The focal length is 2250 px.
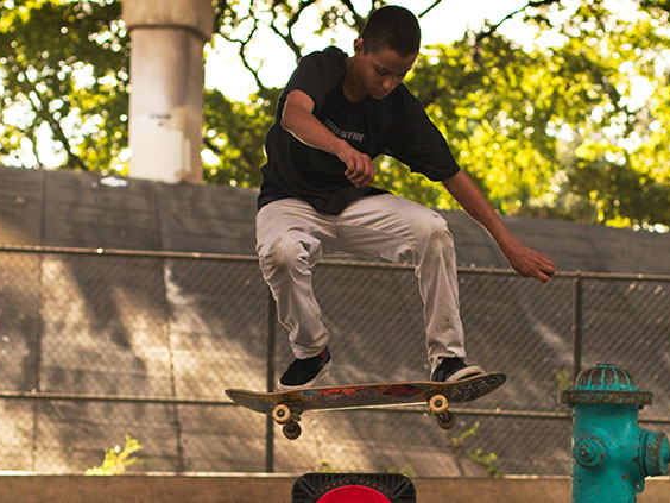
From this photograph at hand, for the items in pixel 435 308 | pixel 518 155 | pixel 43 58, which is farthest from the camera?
pixel 518 155

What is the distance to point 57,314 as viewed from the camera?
23817 millimetres

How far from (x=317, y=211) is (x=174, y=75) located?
22.8m

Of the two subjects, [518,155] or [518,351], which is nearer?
[518,351]

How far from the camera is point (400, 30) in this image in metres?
9.50

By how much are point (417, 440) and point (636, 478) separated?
11.6 metres

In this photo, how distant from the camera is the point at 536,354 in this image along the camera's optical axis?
83.4 feet

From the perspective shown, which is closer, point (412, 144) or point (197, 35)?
point (412, 144)

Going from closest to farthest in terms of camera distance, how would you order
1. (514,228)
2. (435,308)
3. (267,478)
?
(435,308), (267,478), (514,228)

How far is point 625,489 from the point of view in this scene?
431 inches

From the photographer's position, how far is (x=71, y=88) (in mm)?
51167

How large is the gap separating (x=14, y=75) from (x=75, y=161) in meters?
3.14

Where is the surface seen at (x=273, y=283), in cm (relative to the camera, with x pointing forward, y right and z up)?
(1028, -28, -15)

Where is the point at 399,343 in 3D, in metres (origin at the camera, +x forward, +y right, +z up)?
(24.84, 0.71, -1.01)

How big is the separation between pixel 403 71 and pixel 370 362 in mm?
14649

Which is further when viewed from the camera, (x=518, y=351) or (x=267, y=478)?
(x=518, y=351)

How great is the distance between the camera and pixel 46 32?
4620cm

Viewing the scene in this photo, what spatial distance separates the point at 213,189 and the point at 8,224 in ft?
17.3

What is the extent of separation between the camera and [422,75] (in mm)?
49694

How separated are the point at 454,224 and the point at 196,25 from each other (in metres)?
5.06

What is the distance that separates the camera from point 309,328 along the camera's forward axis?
416 inches

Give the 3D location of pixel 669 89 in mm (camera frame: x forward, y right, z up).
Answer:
(62139, 9241, 4465)

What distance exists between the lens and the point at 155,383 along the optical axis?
895 inches
